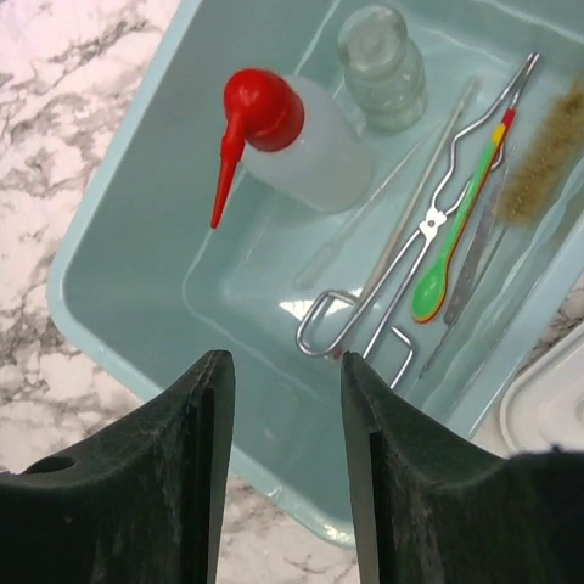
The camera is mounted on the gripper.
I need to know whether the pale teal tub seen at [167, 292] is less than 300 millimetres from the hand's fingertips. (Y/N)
Y

